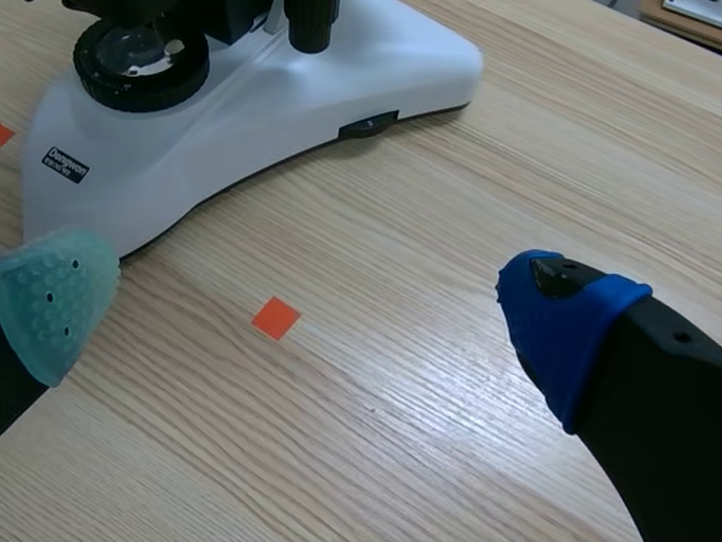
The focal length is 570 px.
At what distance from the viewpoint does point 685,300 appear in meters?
0.342

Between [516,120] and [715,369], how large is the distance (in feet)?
1.170

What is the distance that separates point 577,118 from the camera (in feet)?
1.338

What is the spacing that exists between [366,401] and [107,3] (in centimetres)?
20.8

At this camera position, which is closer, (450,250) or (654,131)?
(450,250)

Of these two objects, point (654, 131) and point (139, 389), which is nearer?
point (139, 389)

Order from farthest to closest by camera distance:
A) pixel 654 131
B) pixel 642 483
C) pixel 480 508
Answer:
pixel 654 131 > pixel 480 508 > pixel 642 483

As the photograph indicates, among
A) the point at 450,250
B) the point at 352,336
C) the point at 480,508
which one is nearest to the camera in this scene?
the point at 480,508

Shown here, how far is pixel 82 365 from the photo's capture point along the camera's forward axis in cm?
27.8

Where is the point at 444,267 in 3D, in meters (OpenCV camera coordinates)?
(0.049, -0.002, 0.333)

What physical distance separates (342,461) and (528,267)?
0.633 ft

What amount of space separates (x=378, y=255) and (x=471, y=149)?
0.109m

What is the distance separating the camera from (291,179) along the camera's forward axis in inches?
13.78

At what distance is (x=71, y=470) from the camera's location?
0.837 feet

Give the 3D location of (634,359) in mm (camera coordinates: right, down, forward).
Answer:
(41, 13, 85)

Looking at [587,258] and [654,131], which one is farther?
[654,131]

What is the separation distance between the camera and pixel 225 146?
294mm

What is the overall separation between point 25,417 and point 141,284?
8.4cm

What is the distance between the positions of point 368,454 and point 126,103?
20.6 centimetres

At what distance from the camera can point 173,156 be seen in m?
0.273

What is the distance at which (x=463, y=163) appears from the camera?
373mm

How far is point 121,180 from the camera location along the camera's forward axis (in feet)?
0.872

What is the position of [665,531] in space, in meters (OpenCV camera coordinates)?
(0.043, 0.037, 0.081)
